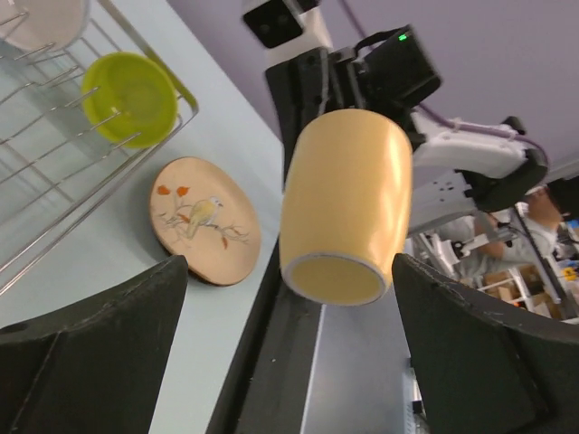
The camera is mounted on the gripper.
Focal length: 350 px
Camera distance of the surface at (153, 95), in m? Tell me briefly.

In this image, the depth of the surface at (153, 95) is roughly 0.441 m.

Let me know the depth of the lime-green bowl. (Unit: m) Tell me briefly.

The estimated depth of the lime-green bowl from the camera is 0.447 m.

